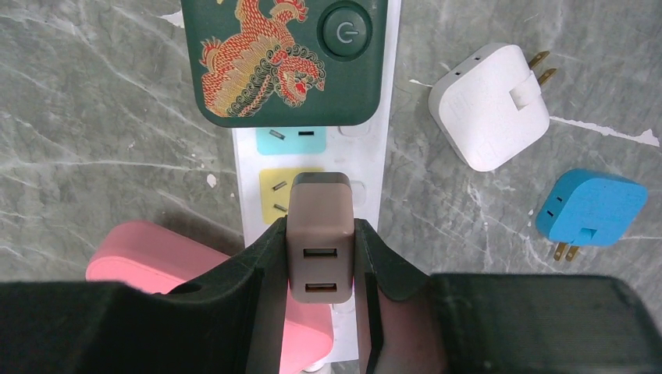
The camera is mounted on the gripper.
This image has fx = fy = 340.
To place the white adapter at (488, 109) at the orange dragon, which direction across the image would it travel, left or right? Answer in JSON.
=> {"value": "left"}
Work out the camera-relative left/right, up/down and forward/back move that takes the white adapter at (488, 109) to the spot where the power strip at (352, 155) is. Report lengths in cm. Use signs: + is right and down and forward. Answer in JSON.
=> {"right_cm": -7.8, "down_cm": 2.7, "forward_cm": -1.4}
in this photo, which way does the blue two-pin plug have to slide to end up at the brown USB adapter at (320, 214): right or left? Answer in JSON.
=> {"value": "left"}
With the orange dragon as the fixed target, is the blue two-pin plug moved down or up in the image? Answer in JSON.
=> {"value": "up"}
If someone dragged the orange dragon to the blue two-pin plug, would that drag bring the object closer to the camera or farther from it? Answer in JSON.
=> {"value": "farther"}
